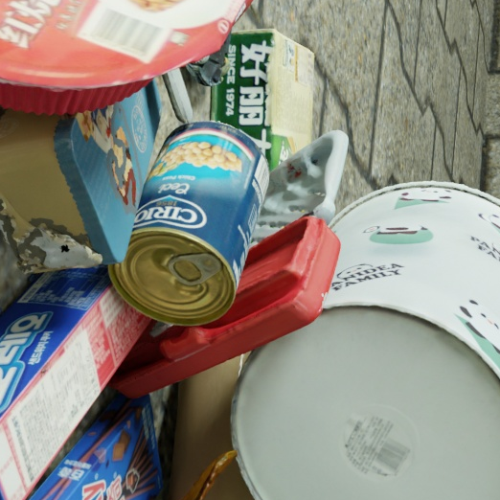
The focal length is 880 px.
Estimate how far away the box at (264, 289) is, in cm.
60.0
